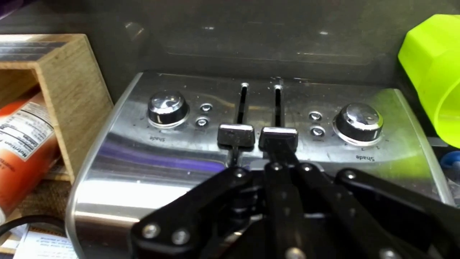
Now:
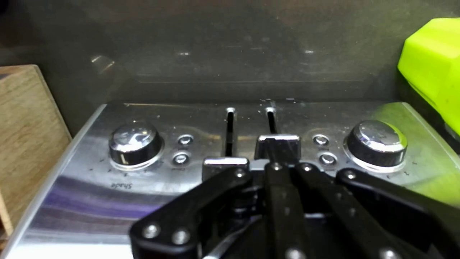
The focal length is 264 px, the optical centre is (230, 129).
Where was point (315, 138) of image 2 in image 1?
[311, 114]
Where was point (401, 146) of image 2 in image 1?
[377, 125]
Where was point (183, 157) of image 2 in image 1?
[204, 121]
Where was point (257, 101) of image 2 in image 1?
[268, 79]
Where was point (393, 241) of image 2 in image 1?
on the gripper
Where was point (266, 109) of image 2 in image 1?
[274, 86]
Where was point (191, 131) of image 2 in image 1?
[211, 100]
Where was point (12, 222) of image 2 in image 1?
[70, 160]
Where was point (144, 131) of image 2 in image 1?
[172, 98]
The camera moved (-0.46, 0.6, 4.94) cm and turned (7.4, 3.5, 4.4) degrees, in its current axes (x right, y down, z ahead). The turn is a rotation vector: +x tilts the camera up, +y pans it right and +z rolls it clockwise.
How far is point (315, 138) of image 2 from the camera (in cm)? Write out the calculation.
Match in image 1: (311, 114)
Lens distortion: small
Corrected for the turn = (311, 114) rotated by (-7.4, -3.5, -4.4) degrees = (294, 143)
Parallax in x = 294 - 315 = -21 px
Pixels from centre = 294 - 230 = 64 px
Depth = (focal length * move right - pixels from centre * move ahead) / parallax = (264 * (-0.46) - 64 * 4.94) / (-21) = (-121.44 - 316.16) / (-21) = -437.6 / (-21) = 20.8 cm
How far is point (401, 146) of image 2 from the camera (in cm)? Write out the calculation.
Match in image 1: (377, 125)
Lens distortion: small
Corrected for the turn = (377, 125) rotated by (-7.4, -3.5, -4.4) degrees = (358, 148)
Parallax in x = 358 - 401 = -43 px
Pixels from centre = 358 - 230 = 128 px
Depth = (focal length * move right - pixels from centre * move ahead) / parallax = (264 * (-0.46) - 128 * 4.94) / (-43) = (-121.44 - 632.32) / (-43) = -753.76 / (-43) = 17.5 cm
